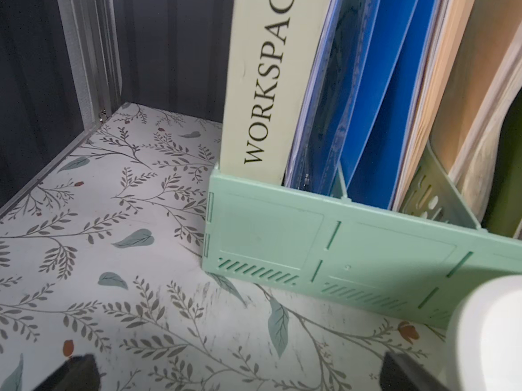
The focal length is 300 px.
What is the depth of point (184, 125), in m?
0.387
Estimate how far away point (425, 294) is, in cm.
20.9
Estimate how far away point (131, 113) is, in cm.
39.4
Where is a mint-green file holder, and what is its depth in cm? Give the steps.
Location: (401, 265)
Endpoints: (417, 322), (450, 184)
Apparent span = √((450 - 417)² + (322 - 184)²) = 142 px
Physical span ≈ 9.9 cm
Distance = focal length · physical span / apparent span = 300 · 9.9 / 142 = 20.9 cm
